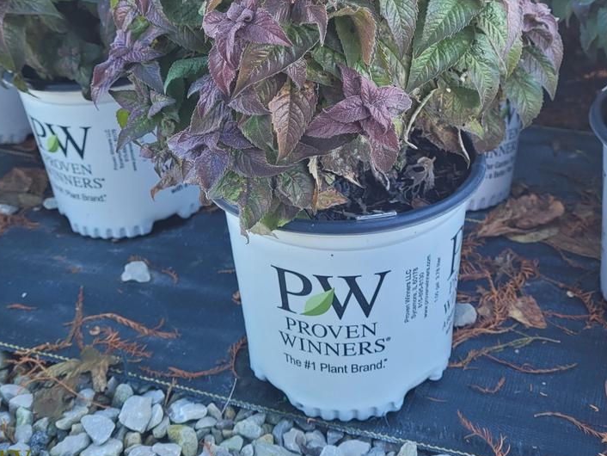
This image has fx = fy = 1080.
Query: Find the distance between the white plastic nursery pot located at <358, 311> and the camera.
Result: That's 827 millimeters.
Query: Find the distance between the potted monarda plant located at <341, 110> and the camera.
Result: That's 725 millimeters.
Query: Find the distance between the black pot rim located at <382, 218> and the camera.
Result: That's 789 millimeters.
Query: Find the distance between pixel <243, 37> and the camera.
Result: That's 698 millimeters.
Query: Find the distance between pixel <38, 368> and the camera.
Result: That's 955 millimeters.
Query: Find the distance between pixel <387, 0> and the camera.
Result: That's 733 millimeters.
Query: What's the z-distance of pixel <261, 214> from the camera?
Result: That's 761 millimeters.
